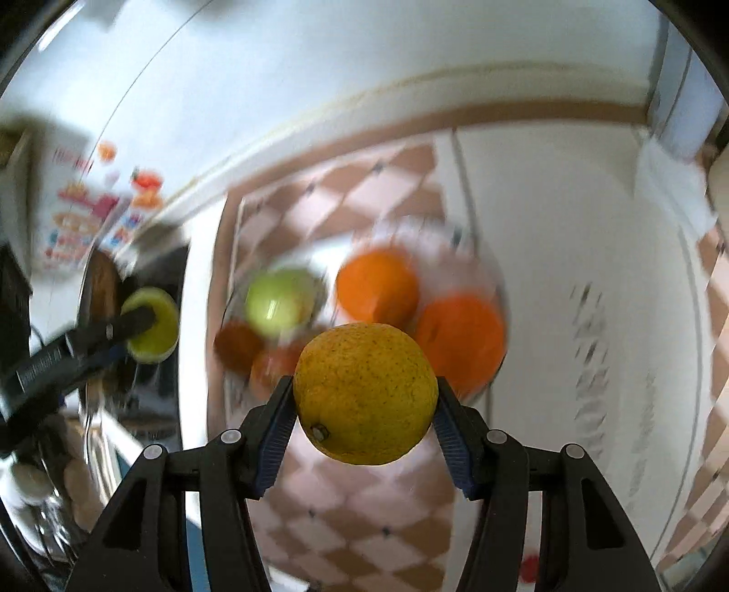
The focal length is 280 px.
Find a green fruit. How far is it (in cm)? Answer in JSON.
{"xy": [282, 297], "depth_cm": 21.8}
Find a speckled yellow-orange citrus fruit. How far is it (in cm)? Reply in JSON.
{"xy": [365, 387], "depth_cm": 8.1}
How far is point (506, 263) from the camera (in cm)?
19.8
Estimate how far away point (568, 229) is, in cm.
17.7
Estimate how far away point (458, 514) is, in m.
0.18
